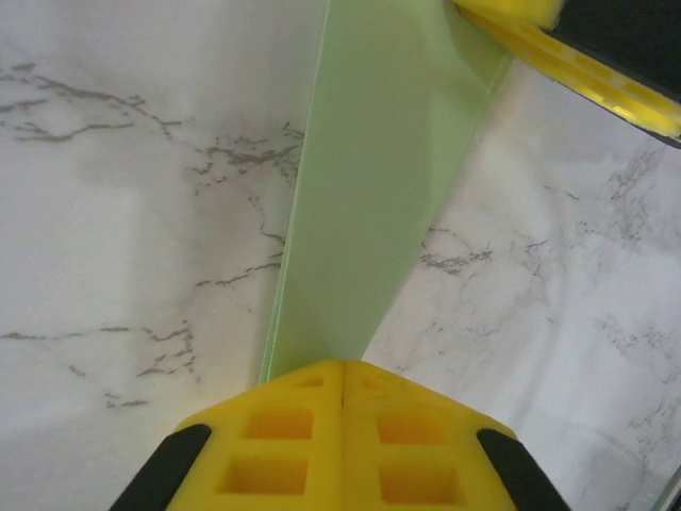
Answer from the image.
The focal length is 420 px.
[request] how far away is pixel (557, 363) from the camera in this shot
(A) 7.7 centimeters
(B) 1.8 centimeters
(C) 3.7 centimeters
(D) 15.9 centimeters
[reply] (D) 15.9 centimeters
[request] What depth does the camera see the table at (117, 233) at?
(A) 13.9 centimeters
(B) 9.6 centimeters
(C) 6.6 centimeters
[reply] (C) 6.6 centimeters
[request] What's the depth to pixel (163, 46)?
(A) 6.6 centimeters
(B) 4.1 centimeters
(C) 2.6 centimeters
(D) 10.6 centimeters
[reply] (A) 6.6 centimeters
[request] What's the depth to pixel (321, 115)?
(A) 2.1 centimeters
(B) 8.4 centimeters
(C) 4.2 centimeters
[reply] (B) 8.4 centimeters
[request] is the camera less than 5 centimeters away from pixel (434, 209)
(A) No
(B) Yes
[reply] (A) No
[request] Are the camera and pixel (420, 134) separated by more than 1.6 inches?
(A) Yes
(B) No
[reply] (A) Yes
